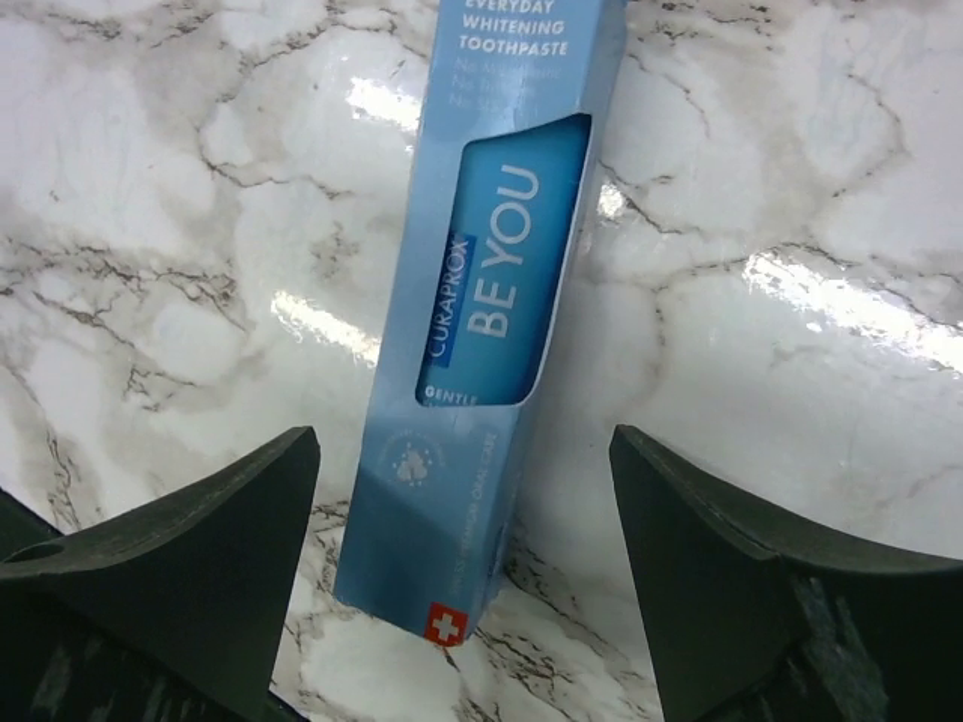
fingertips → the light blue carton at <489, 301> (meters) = 0.040
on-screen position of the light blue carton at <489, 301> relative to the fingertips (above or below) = above
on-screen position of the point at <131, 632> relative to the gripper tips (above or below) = below
